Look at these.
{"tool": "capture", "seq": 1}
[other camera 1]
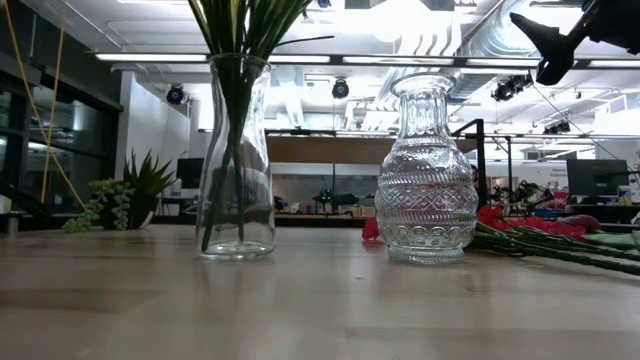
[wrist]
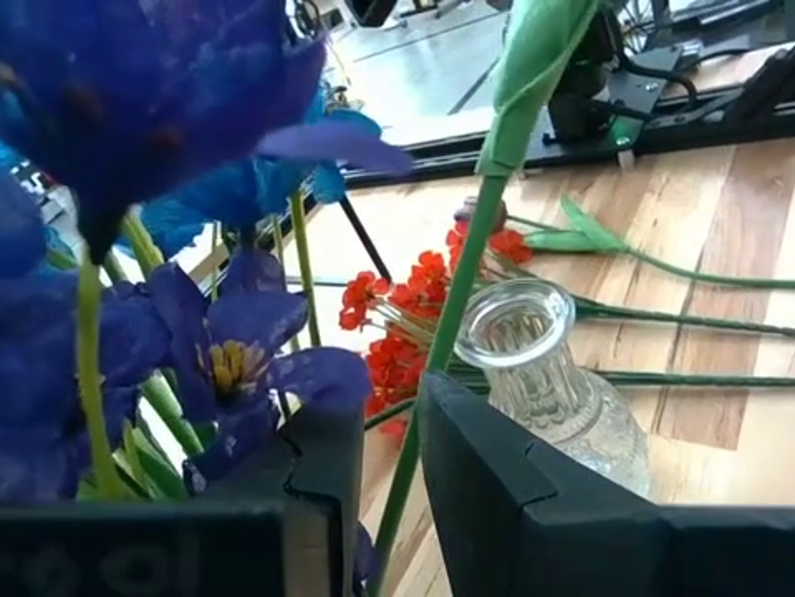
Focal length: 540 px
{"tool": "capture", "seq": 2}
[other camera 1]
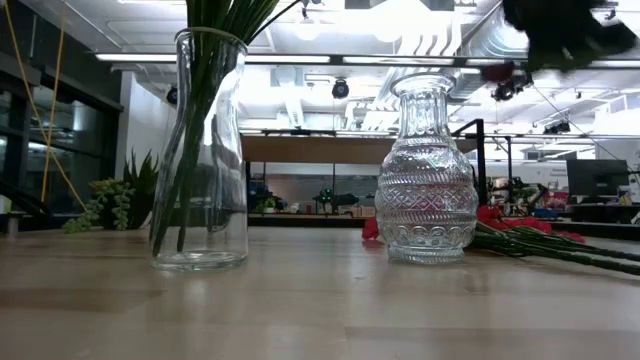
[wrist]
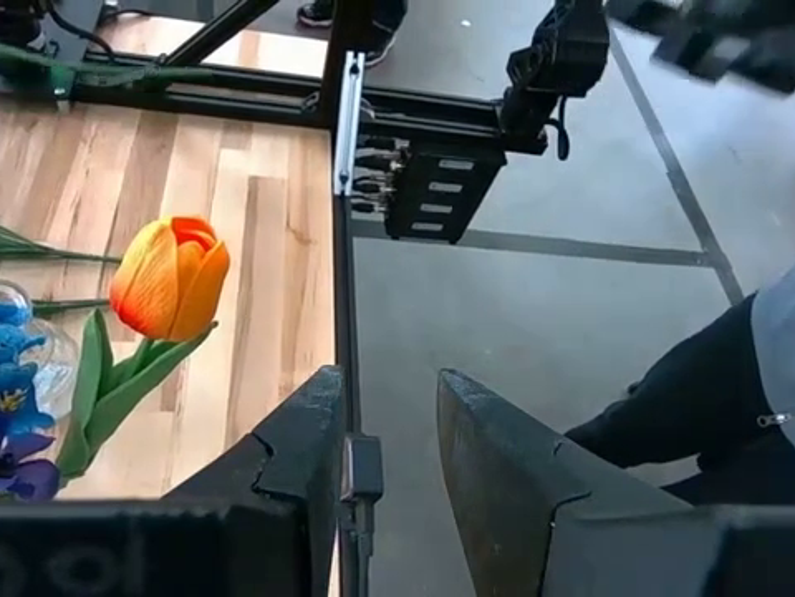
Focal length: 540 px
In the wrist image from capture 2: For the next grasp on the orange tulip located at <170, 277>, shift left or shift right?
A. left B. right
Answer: A. left
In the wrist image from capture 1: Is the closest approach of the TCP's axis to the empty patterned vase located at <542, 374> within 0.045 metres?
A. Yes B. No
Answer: B. No
